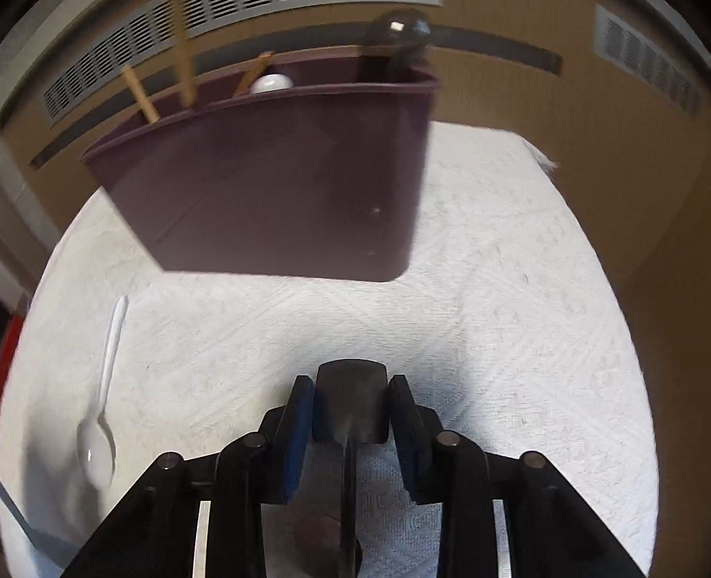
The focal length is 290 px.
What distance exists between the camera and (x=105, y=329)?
0.494 feet

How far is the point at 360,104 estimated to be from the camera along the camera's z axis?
82 millimetres

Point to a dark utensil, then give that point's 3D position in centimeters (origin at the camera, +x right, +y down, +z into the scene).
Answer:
[351,404], at (-0.1, 4.3, 10.5)

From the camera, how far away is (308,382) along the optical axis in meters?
0.110

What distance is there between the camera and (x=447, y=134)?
0.272 metres

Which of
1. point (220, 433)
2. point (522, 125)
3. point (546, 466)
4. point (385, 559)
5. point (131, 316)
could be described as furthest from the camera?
point (522, 125)

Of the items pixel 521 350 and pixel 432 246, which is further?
pixel 432 246

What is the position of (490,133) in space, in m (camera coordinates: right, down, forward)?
(0.156, -0.183, 0.280)

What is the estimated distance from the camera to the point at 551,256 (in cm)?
16.6

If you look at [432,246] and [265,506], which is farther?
[432,246]

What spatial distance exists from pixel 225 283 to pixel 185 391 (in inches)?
2.74

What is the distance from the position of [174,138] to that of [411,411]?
140mm

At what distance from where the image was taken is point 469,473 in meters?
0.059

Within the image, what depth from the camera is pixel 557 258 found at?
16.4 centimetres

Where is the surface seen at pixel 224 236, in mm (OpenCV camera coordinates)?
(-69, -29, 142)

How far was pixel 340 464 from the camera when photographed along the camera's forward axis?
0.106 meters

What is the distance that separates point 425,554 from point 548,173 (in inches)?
17.11
